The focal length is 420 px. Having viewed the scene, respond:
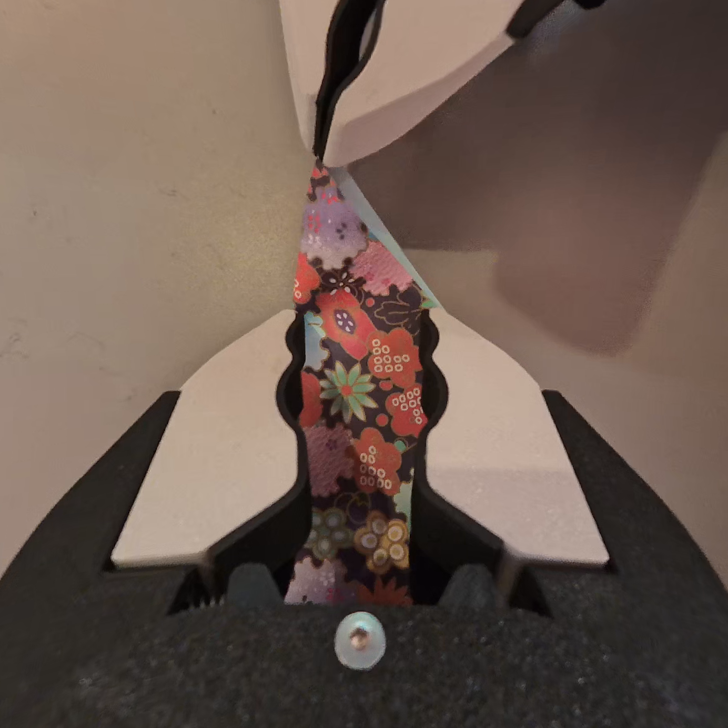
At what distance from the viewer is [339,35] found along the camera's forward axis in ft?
0.309

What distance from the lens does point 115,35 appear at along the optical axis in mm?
153

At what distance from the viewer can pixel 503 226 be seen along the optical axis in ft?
0.484

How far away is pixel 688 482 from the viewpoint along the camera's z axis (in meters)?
0.141

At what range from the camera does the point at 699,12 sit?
15.1 centimetres

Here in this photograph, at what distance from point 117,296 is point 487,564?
144mm

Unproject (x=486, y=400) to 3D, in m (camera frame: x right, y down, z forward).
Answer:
(0.026, 0.007, 0.090)

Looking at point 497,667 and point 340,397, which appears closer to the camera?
point 497,667

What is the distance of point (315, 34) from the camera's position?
94mm

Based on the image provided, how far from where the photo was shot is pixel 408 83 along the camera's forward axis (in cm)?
9.2

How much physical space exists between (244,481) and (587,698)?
0.177ft

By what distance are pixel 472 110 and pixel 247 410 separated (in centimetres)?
13.5

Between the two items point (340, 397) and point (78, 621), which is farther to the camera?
point (340, 397)

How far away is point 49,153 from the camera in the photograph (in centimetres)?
15.1

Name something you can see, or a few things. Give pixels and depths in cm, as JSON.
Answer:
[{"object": "paper", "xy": [354, 365], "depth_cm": 14.3}]

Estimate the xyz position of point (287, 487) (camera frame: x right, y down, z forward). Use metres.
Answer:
(-0.013, 0.020, 0.072)

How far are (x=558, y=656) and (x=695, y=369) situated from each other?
0.135 m
